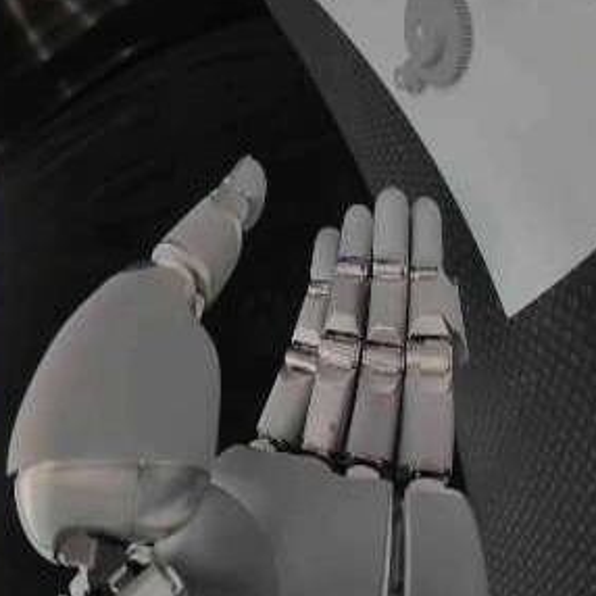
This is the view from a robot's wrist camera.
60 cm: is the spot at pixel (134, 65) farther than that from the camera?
Yes
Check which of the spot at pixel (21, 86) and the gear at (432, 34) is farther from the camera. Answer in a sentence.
Given the spot at pixel (21, 86) and the gear at (432, 34), the farther one from the lens is the spot at pixel (21, 86).
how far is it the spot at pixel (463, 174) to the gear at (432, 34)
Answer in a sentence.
Measured in 3D, the distance from the spot at pixel (463, 174) to the gear at (432, 34) is 8.0 cm.
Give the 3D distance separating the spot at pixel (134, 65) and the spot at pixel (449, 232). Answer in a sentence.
A straight line from the spot at pixel (134, 65) to the spot at pixel (449, 232) would be 155.8 cm long.
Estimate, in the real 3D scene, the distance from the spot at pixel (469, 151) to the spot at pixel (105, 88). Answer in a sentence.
Between the spot at pixel (469, 151) and the spot at pixel (105, 88), the distance is 158.9 cm.
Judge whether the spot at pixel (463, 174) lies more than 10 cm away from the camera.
Yes
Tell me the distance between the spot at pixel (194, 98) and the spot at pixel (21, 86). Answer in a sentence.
The distance from the spot at pixel (194, 98) to the spot at pixel (21, 86) is 111.0 cm.
